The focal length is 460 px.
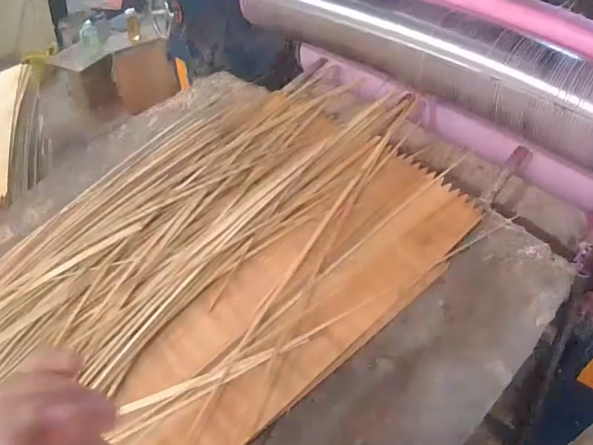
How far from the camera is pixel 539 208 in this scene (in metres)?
1.287

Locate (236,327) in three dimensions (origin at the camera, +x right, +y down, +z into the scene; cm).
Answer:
(-10.1, 16.6, 71.5)

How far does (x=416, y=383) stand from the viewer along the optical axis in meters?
0.665

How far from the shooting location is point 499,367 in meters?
0.658

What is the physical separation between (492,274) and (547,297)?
0.372ft

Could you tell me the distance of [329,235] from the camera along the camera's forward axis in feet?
2.594

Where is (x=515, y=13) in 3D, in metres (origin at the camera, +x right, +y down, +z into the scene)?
(0.448, -0.460, 0.820)

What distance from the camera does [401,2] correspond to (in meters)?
0.988

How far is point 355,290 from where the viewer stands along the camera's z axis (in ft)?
2.415

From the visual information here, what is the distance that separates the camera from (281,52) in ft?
5.338

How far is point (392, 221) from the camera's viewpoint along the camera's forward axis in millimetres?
807

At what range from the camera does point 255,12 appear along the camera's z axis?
1330 millimetres

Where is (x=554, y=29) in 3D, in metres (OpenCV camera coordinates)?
(0.507, -0.407, 0.761)
